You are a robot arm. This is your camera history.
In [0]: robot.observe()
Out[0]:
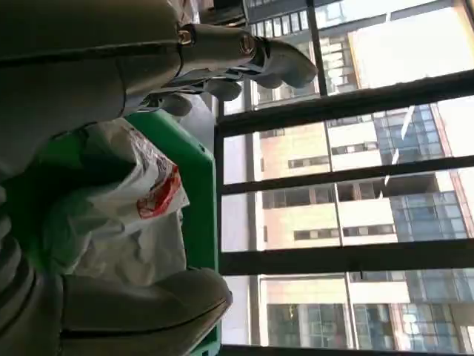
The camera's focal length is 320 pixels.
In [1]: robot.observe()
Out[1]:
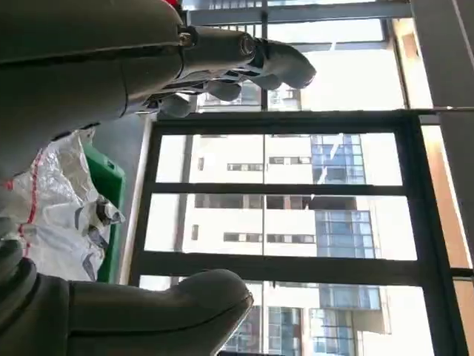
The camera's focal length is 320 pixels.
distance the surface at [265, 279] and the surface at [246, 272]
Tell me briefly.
They're about 0.08 m apart.

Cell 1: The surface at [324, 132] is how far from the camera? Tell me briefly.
The depth is 1.41 m.

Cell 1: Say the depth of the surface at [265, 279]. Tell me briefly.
It's about 1.22 m away.

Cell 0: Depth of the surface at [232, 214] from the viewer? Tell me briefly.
Close to 1.42 m.

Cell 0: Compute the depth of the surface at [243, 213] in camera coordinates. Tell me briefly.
The camera is 1.40 m from the surface at [243, 213].

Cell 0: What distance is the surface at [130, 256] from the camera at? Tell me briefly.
Estimated at 0.27 m.

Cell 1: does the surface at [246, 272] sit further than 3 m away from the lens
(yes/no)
No

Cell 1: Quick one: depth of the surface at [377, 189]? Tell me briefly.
1.29 m from the camera.

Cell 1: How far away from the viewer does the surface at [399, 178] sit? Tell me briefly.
I'd say 1.29 m.

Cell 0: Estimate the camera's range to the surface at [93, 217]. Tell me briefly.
The camera is 0.20 m from the surface at [93, 217].

